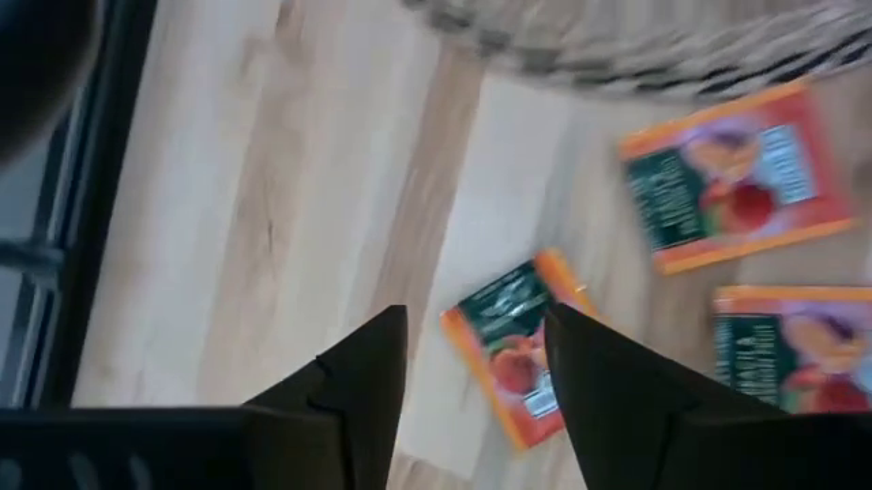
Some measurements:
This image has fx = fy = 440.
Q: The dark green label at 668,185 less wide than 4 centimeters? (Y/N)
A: Y
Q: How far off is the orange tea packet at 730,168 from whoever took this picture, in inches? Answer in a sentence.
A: The orange tea packet at 730,168 has a depth from the camera of 7.4 inches.
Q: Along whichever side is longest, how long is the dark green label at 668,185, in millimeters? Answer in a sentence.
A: The longest side of the dark green label at 668,185 is approximately 42 millimeters.
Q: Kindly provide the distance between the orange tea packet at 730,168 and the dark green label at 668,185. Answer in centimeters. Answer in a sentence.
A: The dark green label at 668,185 lies at a distance from the orange tea packet at 730,168 of about 2.6 centimeters.
